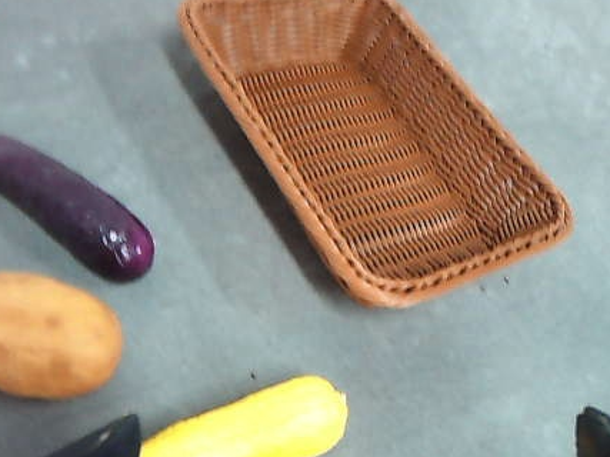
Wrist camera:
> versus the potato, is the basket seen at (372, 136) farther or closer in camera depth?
farther
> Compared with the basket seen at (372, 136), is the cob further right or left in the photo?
left
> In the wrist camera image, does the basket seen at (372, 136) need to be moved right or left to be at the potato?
left
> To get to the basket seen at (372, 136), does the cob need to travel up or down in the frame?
up
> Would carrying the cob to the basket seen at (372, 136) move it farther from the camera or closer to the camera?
farther
